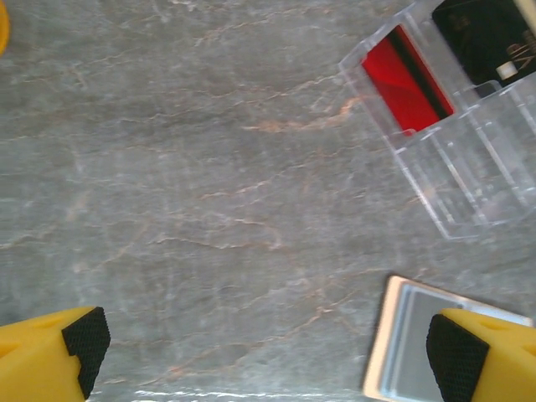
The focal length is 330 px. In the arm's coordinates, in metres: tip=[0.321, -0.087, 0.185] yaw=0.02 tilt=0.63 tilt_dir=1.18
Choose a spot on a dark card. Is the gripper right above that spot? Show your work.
Dark card: at (488, 33)
Where the gripper would land: (210, 272)
Gap right in the picture ≈ 0.206 m
Gap up in the picture ≈ 0.181 m
Picture right, in the arm's axes = (cos(yaw), sin(yaw)) = (cos(0.02), sin(0.02)) = (1.000, 0.020)
Picture up, in the arm's axes = (-sin(yaw), cos(yaw)) = (-0.020, 1.000)
Move = gap right × picture right + gap up × picture up = 0.206 × (1.000, 0.020) + 0.181 × (-0.020, 1.000) = (0.202, 0.185) m
Goal = tip + move = (0.321, -0.087) + (0.202, 0.185) = (0.523, 0.098) m
Distance to move = √(0.202² + 0.185²) = 0.274 m
Lined up (within 0.02 m)? 0.274 ≥ 0.02, so no
